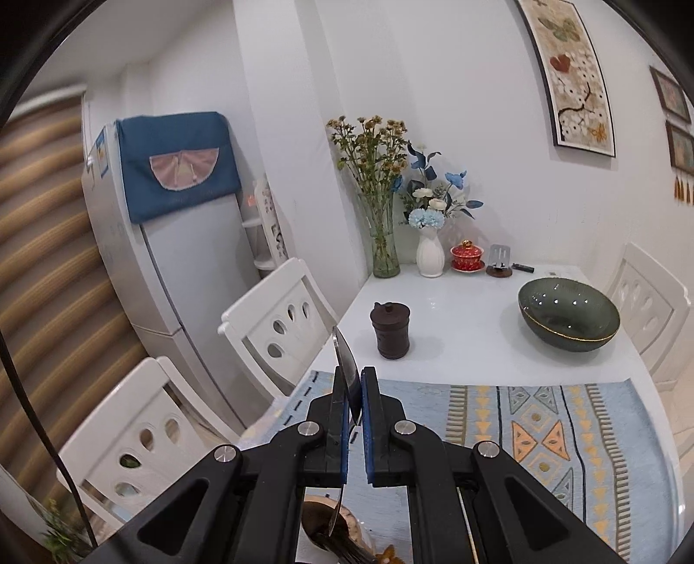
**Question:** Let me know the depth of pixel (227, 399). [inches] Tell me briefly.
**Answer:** About 40.9 inches.

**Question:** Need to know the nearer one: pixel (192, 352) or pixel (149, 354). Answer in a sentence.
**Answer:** Pixel (192, 352) sits closer.

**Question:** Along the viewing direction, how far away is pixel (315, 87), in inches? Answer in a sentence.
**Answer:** Its depth is about 22.5 inches.

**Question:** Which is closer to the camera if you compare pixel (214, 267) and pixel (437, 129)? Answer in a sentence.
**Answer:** It's pixel (437, 129).

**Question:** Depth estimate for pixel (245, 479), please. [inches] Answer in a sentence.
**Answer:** The depth is 2.4 inches.

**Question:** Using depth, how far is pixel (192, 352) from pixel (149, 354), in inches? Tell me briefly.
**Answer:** Straight line: 18.7 inches.

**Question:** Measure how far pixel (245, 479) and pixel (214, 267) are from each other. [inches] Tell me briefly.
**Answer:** About 41.4 inches apart.

